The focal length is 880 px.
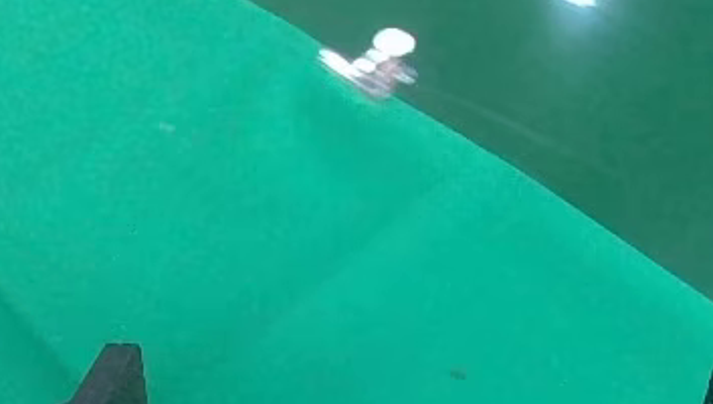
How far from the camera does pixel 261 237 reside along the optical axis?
63.3cm

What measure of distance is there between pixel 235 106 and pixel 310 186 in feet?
0.368

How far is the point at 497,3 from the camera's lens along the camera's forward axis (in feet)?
2.342

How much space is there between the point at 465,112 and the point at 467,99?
0.011 meters

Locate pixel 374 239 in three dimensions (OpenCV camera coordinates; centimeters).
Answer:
(1.3, 2.7, 60.8)

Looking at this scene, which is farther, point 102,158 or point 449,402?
point 102,158

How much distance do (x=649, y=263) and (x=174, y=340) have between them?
1.037 ft

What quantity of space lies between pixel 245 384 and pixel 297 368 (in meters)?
0.036

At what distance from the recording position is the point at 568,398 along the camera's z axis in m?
0.507

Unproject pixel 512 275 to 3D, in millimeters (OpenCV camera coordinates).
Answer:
(100, 48, 565)

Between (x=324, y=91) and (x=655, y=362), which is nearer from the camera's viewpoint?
(x=655, y=362)

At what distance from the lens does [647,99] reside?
624 mm

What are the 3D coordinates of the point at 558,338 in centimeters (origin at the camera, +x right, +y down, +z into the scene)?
(12.4, 8.4, 53.1)

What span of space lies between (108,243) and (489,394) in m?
0.314

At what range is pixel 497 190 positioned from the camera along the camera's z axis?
0.608 m

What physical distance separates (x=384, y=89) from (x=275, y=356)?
23.1cm

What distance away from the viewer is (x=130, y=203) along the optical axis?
68.3 cm

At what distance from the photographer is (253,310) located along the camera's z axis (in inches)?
23.48

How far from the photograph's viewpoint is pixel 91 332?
24.32 inches

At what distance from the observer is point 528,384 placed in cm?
51.7

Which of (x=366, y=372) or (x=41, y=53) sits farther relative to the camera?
(x=41, y=53)
